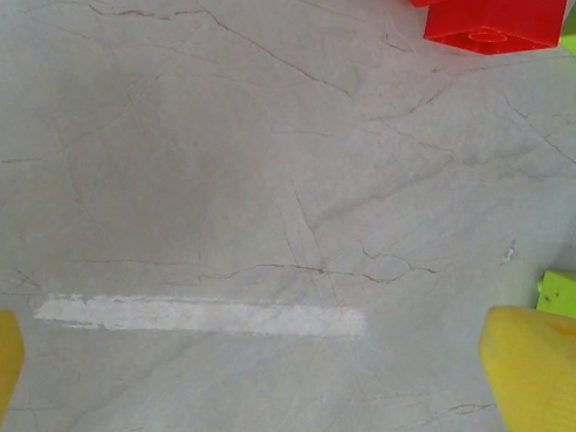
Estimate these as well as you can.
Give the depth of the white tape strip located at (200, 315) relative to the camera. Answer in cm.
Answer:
16.4
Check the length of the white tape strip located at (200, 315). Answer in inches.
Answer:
4.8
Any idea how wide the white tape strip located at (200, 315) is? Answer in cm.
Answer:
1.3
